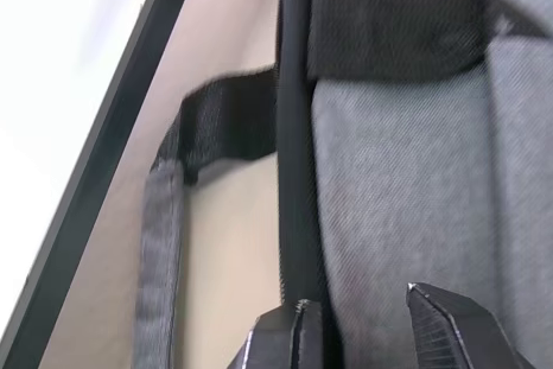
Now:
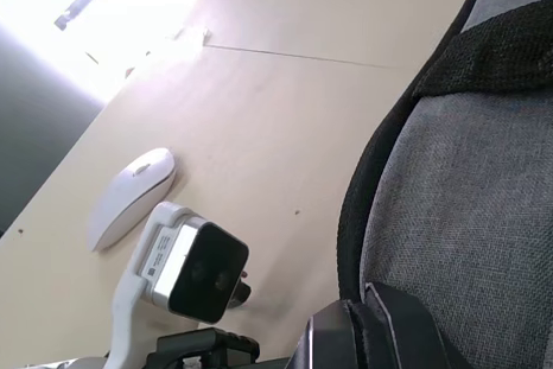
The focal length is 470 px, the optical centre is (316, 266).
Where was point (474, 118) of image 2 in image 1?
moved
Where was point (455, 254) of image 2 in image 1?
moved
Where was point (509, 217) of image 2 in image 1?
moved
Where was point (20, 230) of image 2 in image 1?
out of view
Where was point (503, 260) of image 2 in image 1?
moved
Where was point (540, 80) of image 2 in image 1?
moved
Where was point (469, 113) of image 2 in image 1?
moved
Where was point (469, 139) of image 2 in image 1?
moved
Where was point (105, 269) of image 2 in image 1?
out of view
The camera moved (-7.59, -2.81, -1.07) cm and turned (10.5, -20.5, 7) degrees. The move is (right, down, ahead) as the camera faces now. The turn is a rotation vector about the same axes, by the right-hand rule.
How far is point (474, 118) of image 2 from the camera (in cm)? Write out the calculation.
Same point in image 1: it moved, so can't triangulate
Depth ≈ 12.4 cm
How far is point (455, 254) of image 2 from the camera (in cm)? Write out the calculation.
Same point in image 1: it moved, so can't triangulate
Depth ≈ 10.5 cm
